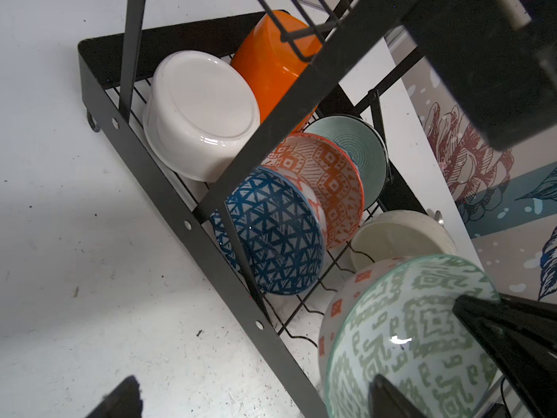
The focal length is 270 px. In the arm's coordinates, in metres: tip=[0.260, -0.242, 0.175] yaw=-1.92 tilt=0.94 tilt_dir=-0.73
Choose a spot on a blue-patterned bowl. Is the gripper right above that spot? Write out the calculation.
Blue-patterned bowl: at (284, 270)
Spot straight below the gripper: (162, 366)
Gap right in the image ≈ 0.093 m
Gap up in the image ≈ 0.077 m
Image right, in the arm's axes = (cos(yaw), sin(yaw)) = (cos(-1.92), sin(-1.92)) = (-0.342, -0.940)
Image up, in the arm's axes = (-sin(yaw), cos(yaw)) = (0.940, -0.342)
Move = gap right × image right + gap up × image up = 0.093 × (-0.342, -0.940) + 0.077 × (0.940, -0.342) = (0.041, -0.114) m
Goal = tip + move = (0.260, -0.242) + (0.041, -0.114) = (0.301, -0.356) m
Length of the move = √(0.041² + (-0.114)²) = 0.121 m
Lined up (within 0.02 m)? 0.121 ≥ 0.02, so no
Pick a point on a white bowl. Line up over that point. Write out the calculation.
White bowl: at (402, 233)
Spot straight below the gripper: (162, 366)
Gap right in the image ≈ 0.223 m
Gap up in the image ≈ 0.122 m
Image right, in the arm's axes = (cos(yaw), sin(yaw)) = (cos(-1.92), sin(-1.92)) = (-0.342, -0.940)
Image up, in the arm's axes = (-sin(yaw), cos(yaw)) = (0.940, -0.342)
Move = gap right × image right + gap up × image up = 0.223 × (-0.342, -0.940) + 0.122 × (0.940, -0.342) = (0.038, -0.251) m
Goal = tip + move = (0.260, -0.242) + (0.038, -0.251) = (0.298, -0.493) m
Length of the move = √(0.038² + (-0.251)²) = 0.254 m
Lined up before the move (within 0.02 m)? 0.254 ≥ 0.02, so no
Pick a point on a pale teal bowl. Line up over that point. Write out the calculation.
Pale teal bowl: at (346, 130)
Spot straight below the gripper: (162, 366)
Gap right in the image ≈ 0.149 m
Gap up in the image ≈ 0.217 m
Image right, in the arm's axes = (cos(yaw), sin(yaw)) = (cos(-1.92), sin(-1.92)) = (-0.342, -0.940)
Image up, in the arm's axes = (-sin(yaw), cos(yaw)) = (0.940, -0.342)
Move = gap right × image right + gap up × image up = 0.149 × (-0.342, -0.940) + 0.217 × (0.940, -0.342) = (0.153, -0.214) m
Goal = tip + move = (0.260, -0.242) + (0.153, -0.214) = (0.413, -0.456) m
Length of the move = √(0.153² + (-0.214)²) = 0.263 m
Lined up before the move (within 0.02 m)? 0.263 ≥ 0.02, so no
